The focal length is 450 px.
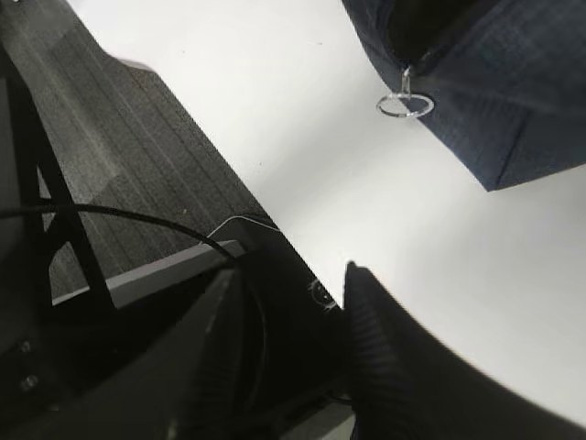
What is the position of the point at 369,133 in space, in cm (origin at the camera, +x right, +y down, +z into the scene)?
(5.2, -4.9, 31.3)

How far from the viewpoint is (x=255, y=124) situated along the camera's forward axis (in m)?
0.344

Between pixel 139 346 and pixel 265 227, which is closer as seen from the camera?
pixel 139 346

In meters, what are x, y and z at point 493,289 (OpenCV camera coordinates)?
(0.119, 0.052, 0.271)

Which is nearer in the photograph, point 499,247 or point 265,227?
point 499,247

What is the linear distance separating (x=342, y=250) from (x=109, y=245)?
1.112 metres

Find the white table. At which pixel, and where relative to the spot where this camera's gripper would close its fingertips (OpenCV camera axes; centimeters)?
(302, 137), offset (0.7, -7.4, 20.8)

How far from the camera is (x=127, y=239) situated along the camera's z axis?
124.7cm

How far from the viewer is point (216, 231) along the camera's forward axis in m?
1.071

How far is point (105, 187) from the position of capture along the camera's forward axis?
4.271ft

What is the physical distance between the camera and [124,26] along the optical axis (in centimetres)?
40.4

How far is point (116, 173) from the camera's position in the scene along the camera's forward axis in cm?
129.6

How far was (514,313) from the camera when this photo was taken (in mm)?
266

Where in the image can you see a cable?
(120, 214)

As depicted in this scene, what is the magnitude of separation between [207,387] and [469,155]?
0.229 metres

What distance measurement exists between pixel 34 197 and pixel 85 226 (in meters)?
0.951

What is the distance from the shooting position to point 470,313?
0.896 ft

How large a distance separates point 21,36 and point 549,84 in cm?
179.2

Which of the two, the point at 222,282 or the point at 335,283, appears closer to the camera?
the point at 222,282
